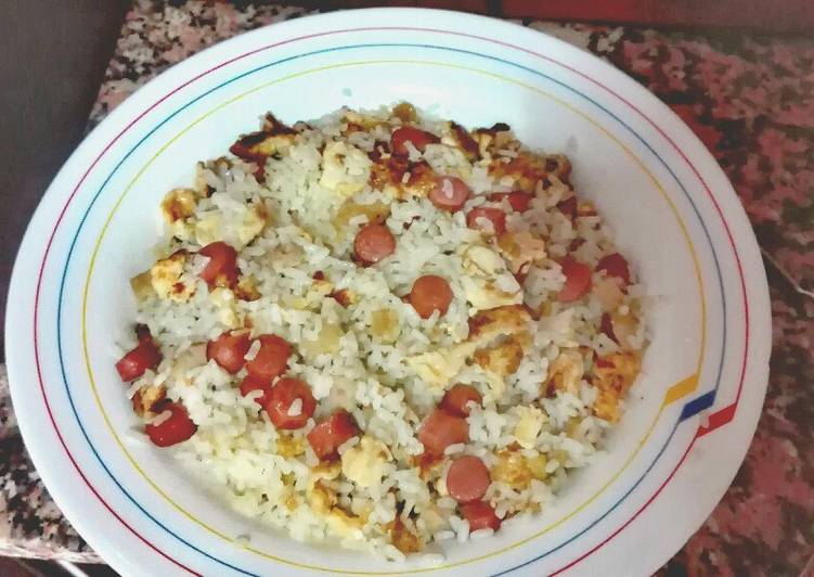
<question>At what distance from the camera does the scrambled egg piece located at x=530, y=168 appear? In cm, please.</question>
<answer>~44.2 cm</answer>
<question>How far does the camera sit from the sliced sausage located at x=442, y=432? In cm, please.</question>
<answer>~39.6 cm</answer>
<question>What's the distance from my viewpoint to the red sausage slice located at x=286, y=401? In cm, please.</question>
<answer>~39.9 cm</answer>
